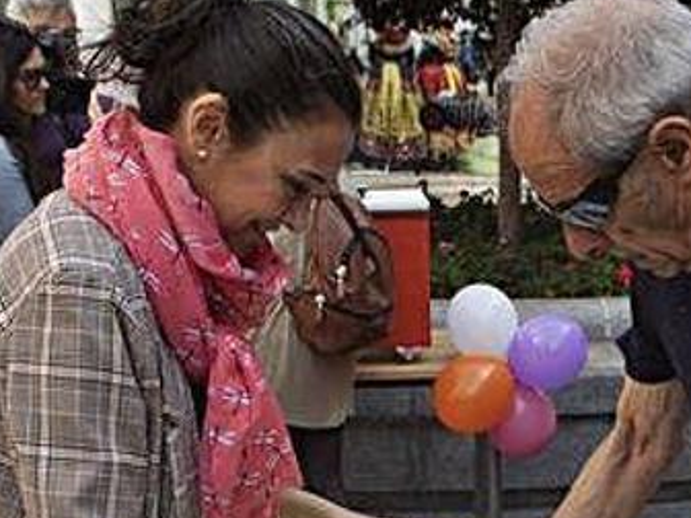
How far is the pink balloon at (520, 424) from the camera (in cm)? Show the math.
Endpoints: (544, 393), (506, 457)
Real size ~ 21.0 cm
Size in the image = sqrt((544 - 506)**2 + (457 - 393)**2) = 74 px
Focal length ~ 1230 px
Distance from the camera = focal length * real size / size in the image = 1230 * 21.0 / 74 = 349.1 cm
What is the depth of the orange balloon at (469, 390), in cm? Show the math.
Endpoints: (431, 394), (514, 394)
Real size ~ 22.3 cm
Size in the image = 514 - 431 = 83 px
Distance from the camera = focal length * real size / size in the image = 1230 * 22.3 / 83 = 330.5 cm
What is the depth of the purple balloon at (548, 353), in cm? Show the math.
Endpoints: (507, 353), (589, 353)
Real size ~ 22.7 cm
Size in the image = 589 - 507 = 82 px
Distance from the camera = focal length * real size / size in the image = 1230 * 22.7 / 82 = 340.5 cm
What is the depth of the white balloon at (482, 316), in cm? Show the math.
Endpoints: (482, 283), (482, 355)
Real size ~ 20.2 cm
Size in the image = 355 - 283 = 72 px
Distance from the camera = focal length * real size / size in the image = 1230 * 20.2 / 72 = 345.1 cm
